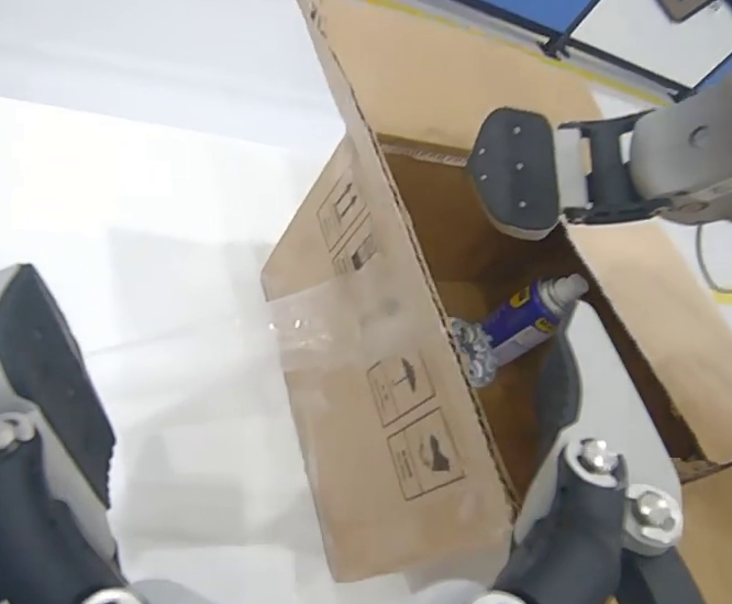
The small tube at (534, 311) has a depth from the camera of 0.435 metres.
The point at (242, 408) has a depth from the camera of 0.366 metres.
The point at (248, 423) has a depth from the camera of 0.363 metres.
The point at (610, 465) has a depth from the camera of 0.089 metres.
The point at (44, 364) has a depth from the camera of 0.090 metres.
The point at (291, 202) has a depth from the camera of 0.499 metres.
